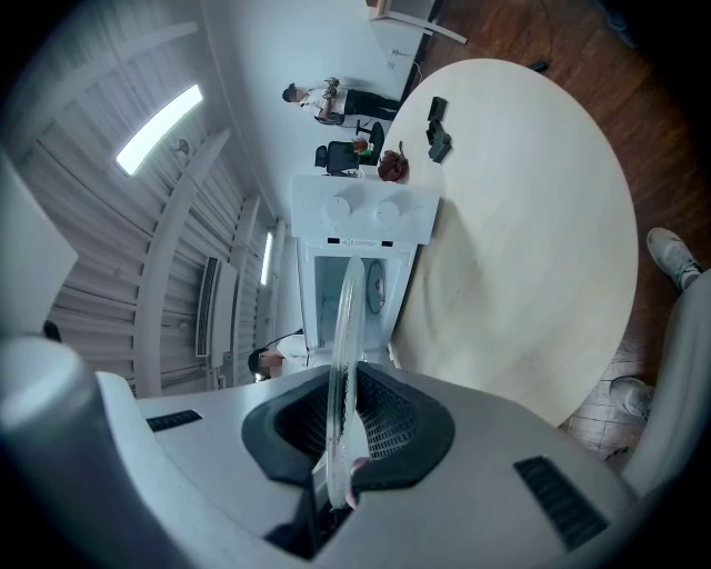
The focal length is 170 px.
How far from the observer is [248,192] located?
3094 mm

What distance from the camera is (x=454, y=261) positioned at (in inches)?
9.63

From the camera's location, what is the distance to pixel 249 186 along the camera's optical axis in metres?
2.925

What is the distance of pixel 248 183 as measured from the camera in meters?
2.864

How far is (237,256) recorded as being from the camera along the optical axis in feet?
9.586

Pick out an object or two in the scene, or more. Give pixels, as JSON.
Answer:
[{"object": "plate", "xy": [346, 322]}]

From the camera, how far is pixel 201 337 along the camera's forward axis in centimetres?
181.7

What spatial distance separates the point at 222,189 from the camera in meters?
2.351

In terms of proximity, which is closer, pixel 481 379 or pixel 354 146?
pixel 481 379

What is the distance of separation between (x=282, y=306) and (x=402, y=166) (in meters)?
4.058

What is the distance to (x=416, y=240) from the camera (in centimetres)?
29.1

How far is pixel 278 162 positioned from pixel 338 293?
3167 mm

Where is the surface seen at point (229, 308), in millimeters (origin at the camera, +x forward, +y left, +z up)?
(2462, 2100, -431)

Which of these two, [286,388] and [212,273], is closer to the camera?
[286,388]

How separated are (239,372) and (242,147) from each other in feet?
13.944

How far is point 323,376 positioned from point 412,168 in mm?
469

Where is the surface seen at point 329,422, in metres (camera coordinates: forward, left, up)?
(0.084, 0.014, -0.084)
